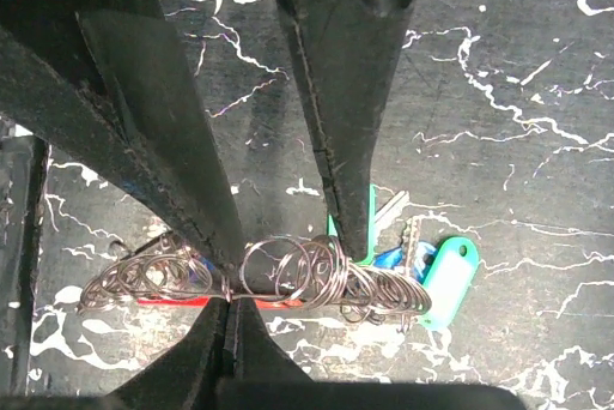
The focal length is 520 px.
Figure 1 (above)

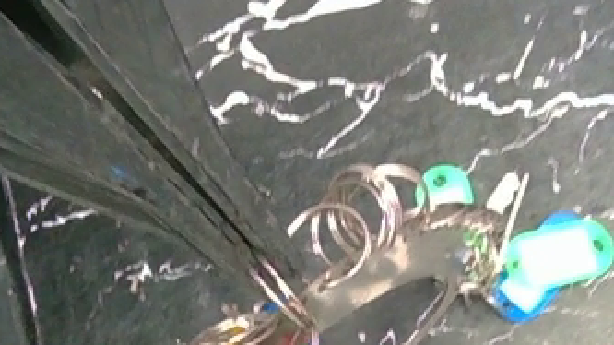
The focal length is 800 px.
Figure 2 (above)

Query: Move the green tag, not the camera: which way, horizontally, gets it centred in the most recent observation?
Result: left
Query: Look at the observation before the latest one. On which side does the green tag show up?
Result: right
